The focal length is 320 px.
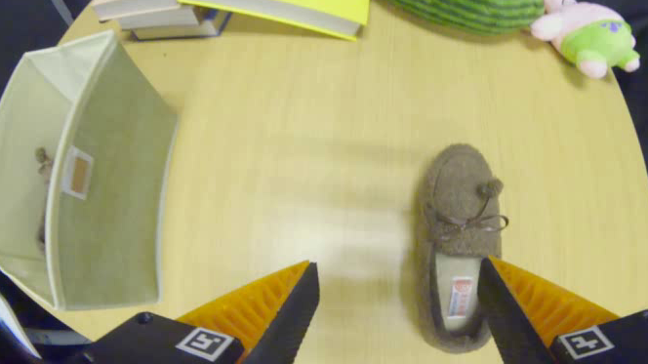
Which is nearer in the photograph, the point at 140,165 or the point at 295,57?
the point at 140,165

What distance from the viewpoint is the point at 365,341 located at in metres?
0.315

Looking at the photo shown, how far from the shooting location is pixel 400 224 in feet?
1.142

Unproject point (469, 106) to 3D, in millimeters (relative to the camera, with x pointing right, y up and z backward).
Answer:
(188, 112, -375)

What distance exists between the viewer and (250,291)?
130 millimetres

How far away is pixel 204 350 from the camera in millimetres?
78

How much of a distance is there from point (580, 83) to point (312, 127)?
1.433 ft

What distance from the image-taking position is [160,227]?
35.7 cm

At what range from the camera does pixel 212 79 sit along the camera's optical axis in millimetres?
404

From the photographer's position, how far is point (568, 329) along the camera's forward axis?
2.90 inches

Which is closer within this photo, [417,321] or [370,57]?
[417,321]

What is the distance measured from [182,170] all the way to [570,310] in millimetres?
403

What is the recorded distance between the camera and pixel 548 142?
1.175ft

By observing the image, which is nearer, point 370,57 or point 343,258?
point 343,258

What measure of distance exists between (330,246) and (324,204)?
0.177 feet

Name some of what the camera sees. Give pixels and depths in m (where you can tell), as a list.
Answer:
- wooden table (309,118): 0.383 m
- grey-brown fuzzy slipper (458,240)
- pale fabric storage box (90,178)

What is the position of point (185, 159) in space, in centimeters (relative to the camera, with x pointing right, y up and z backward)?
(-17.7, 2.7, -38.0)

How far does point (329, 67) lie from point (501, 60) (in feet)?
0.842
